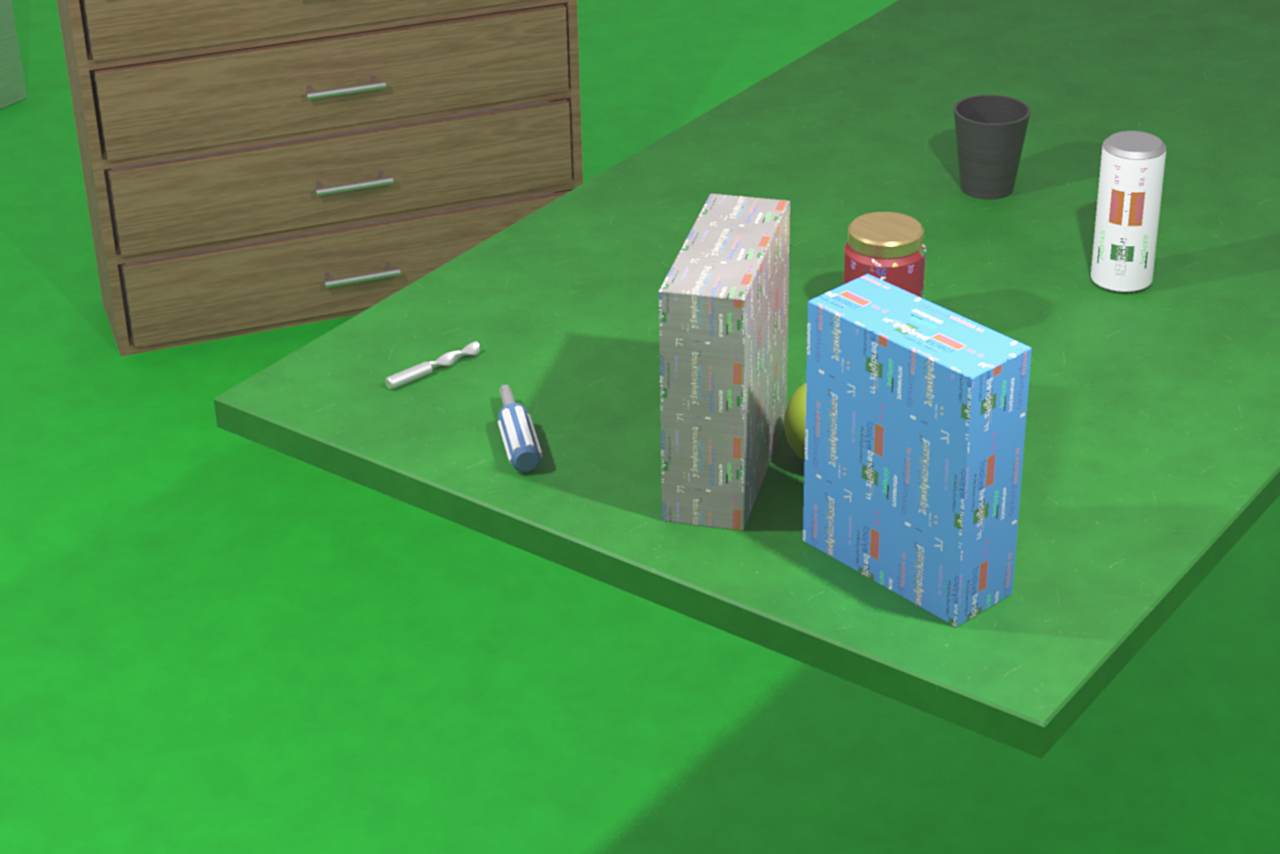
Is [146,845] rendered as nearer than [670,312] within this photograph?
No

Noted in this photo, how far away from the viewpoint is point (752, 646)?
2.833 meters

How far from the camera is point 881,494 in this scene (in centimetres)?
164.1

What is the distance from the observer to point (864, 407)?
5.318ft

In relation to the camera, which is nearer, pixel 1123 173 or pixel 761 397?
pixel 761 397

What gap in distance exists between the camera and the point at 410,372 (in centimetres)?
193.5

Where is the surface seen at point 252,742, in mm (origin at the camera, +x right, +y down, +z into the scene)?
(-443, 360, 2690)

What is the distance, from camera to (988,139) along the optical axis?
2.180m

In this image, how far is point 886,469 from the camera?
162.7 cm

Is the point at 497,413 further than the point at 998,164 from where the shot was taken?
No

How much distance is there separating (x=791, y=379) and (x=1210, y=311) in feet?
1.249

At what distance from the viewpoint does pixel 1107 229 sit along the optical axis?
2026mm

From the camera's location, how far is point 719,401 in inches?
66.47

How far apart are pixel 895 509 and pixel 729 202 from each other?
288 mm

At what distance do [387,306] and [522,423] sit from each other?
0.914 ft

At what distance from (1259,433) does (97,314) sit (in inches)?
86.41

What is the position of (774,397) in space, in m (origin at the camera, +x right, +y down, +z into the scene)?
(0.103, -0.023, 1.808)
